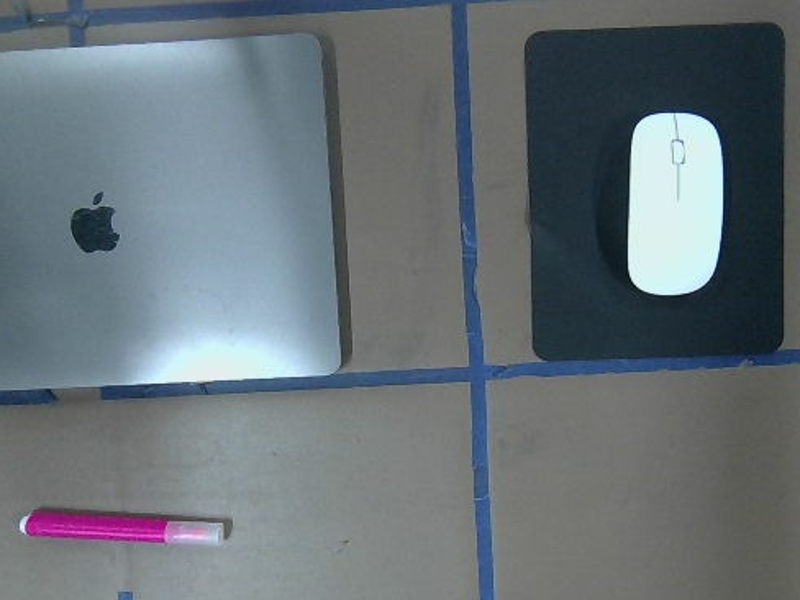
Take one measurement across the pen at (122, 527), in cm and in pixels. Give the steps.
True size: about 13.7 cm
Edge pixels: (20, 521), (226, 534)
Size in pixels = sqrt((226 - 20)^2 + (534 - 521)^2) = 206 px
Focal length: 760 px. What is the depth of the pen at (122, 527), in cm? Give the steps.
Depth = focal length * true size / size in pixels = 760 * 13.7 / 206 = 50.5 cm
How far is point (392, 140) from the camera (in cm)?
49.0
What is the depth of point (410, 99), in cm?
48.7
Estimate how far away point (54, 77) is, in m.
0.480
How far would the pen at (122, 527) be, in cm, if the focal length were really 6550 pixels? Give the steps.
Depth = focal length * true size / size in pixels = 6550 * 13.7 / 206 = 435.6 cm
